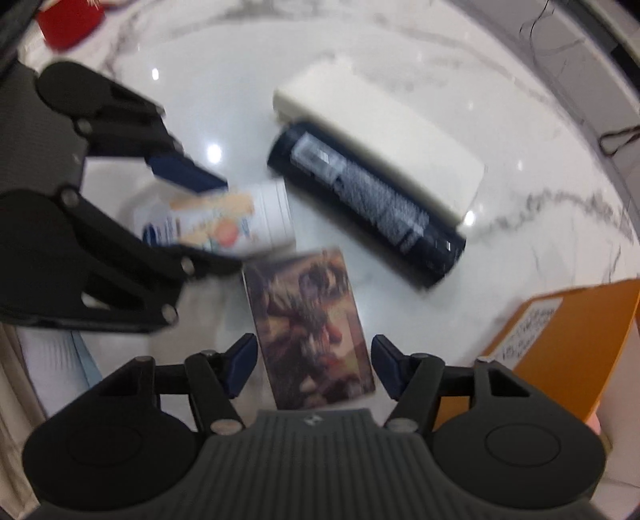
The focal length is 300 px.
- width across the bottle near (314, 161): 1.3 in
